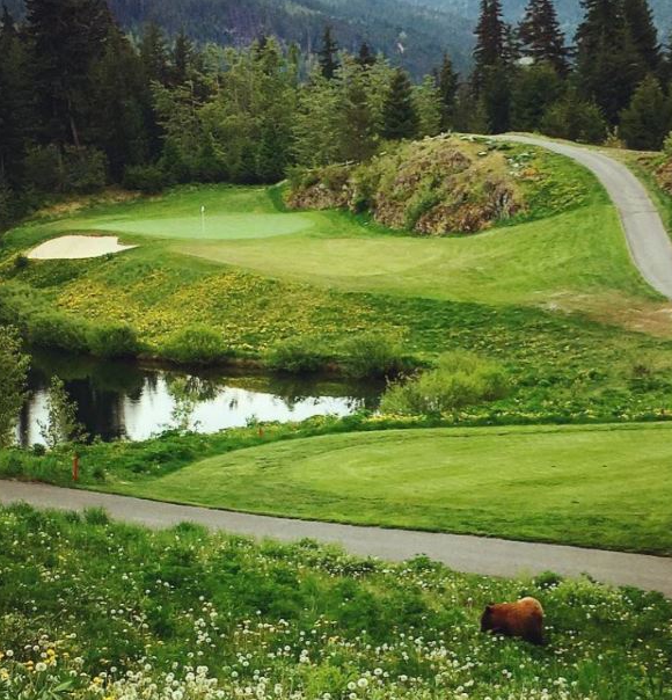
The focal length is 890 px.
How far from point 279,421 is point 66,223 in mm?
46694

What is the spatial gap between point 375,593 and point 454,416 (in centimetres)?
1556

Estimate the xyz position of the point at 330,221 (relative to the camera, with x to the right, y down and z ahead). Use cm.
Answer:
(-39, -1000, 6926)

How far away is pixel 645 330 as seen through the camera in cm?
3823

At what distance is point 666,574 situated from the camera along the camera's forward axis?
1627 cm

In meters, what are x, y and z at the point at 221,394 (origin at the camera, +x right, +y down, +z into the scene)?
(-5.15, 2.01, 40.82)

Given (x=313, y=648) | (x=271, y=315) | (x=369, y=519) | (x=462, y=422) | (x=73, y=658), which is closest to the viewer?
(x=73, y=658)

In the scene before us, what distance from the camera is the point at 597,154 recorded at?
2476 inches

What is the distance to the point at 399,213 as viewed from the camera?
6545 cm

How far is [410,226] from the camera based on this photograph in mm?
63171

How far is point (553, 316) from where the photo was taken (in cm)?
4200

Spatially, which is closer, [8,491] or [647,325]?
[8,491]

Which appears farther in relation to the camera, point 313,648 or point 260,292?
point 260,292

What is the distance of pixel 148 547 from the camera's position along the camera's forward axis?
16.5 meters

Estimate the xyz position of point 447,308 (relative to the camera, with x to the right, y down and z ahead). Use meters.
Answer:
(5.71, -2.10, 45.10)

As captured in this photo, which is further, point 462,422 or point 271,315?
point 271,315

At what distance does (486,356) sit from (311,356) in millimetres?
8448

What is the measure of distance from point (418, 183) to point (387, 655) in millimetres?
56114

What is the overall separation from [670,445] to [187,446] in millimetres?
14478

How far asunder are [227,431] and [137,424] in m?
6.23

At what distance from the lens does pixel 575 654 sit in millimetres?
13011

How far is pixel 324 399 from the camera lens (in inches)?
1542

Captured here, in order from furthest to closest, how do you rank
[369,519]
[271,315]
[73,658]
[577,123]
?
1. [577,123]
2. [271,315]
3. [369,519]
4. [73,658]
